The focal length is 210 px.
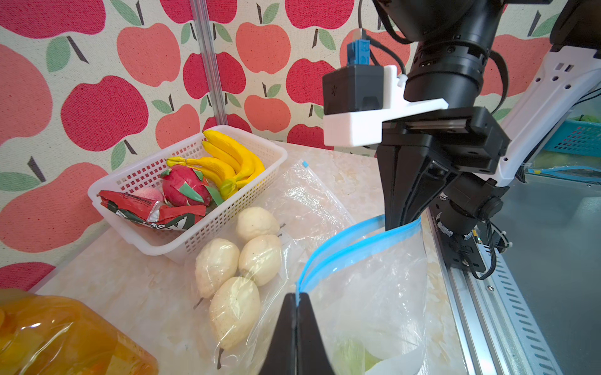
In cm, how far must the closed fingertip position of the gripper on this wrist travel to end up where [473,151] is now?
15.2

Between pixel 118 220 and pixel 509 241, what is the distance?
766mm

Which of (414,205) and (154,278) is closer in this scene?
(414,205)

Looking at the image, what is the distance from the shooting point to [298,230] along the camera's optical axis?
476mm

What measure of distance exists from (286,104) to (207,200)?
447 mm

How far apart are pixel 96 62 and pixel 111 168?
214 millimetres

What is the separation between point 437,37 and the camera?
15.9cm

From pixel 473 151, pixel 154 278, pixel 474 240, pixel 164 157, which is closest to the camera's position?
pixel 473 151

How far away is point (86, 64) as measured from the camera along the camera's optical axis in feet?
1.407

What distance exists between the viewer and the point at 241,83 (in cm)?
76.8

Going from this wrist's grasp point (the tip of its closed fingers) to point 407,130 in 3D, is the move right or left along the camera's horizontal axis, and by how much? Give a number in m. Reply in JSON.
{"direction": "right", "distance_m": 0.091}

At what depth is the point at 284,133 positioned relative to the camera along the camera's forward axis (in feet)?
2.724

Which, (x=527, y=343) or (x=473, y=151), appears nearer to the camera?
(x=473, y=151)

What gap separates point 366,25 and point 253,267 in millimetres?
628

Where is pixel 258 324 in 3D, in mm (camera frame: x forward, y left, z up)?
(337, 62, -212)

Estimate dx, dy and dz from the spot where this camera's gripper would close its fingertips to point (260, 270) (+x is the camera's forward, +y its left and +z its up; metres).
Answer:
(0.243, 0.058, -0.080)

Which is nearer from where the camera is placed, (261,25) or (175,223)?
(175,223)

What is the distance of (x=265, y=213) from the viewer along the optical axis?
0.428m

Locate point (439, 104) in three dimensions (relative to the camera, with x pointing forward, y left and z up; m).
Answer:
(0.151, -0.103, 0.053)

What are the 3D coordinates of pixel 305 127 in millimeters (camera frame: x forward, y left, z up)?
(789, -31, 197)

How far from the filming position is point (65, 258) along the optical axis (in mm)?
437

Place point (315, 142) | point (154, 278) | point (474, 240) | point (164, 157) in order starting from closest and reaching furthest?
point (154, 278) → point (474, 240) → point (164, 157) → point (315, 142)

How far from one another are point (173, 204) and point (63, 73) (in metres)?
0.300

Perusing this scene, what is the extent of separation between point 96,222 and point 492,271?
828mm

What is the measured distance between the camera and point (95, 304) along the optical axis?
0.354 meters

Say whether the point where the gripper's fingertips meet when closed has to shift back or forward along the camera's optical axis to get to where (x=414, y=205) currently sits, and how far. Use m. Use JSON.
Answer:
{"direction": "forward", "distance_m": 0.076}

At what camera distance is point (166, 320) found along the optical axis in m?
0.339
